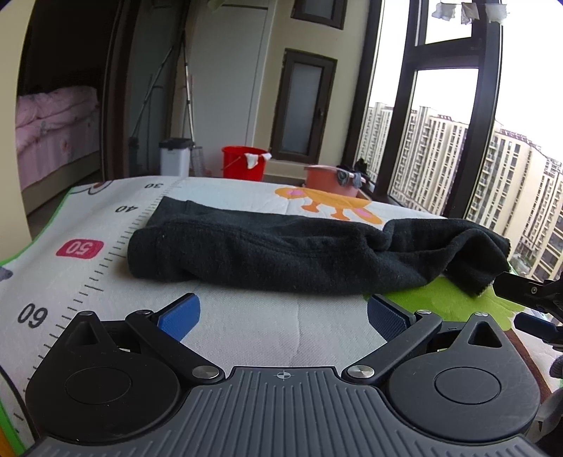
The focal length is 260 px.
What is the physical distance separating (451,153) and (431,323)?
128.6 centimetres

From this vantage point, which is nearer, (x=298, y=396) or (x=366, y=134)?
(x=298, y=396)

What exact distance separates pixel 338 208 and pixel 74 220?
465 millimetres

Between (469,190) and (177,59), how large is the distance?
7.107 ft

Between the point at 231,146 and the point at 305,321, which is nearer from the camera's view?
the point at 305,321

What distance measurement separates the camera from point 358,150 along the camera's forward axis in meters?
2.123

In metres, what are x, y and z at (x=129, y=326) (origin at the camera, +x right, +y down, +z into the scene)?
(-0.056, 0.035, 0.081)

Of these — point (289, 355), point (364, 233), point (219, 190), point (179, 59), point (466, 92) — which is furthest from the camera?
point (179, 59)

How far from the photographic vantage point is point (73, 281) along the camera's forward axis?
0.174m

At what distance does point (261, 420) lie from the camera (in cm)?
4.6

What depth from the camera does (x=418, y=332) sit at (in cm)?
7.7

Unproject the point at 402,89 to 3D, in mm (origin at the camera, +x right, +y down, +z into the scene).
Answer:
(752, -891, 1348)

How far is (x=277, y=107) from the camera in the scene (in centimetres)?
202.3

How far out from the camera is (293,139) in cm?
216.9

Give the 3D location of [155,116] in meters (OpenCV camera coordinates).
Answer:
(-1.017, -0.924, 1.797)

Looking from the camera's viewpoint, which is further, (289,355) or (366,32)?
(366,32)

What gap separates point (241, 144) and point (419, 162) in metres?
1.404

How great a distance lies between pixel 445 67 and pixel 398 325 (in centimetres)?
151.2

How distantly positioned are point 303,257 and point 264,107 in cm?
207.8

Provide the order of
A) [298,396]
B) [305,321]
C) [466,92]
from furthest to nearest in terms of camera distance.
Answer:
[466,92]
[305,321]
[298,396]

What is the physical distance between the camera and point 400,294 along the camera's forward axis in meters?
0.253

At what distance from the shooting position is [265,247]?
0.220 m

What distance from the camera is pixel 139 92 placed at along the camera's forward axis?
1541 millimetres
